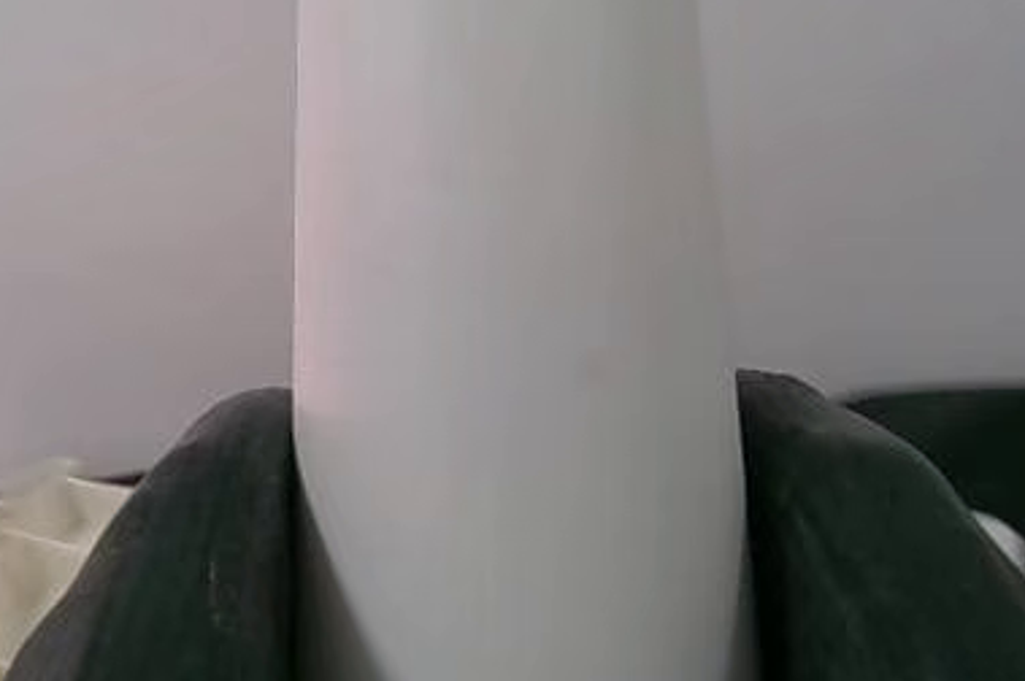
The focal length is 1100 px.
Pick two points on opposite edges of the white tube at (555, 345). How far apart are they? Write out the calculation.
True span ≈ 3.1 cm
Endpoints: (296, 345), (723, 345)
Span in pixels = 723 - 296 = 427 px
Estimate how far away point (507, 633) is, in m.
0.067
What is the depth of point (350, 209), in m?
0.078
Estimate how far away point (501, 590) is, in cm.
6.8
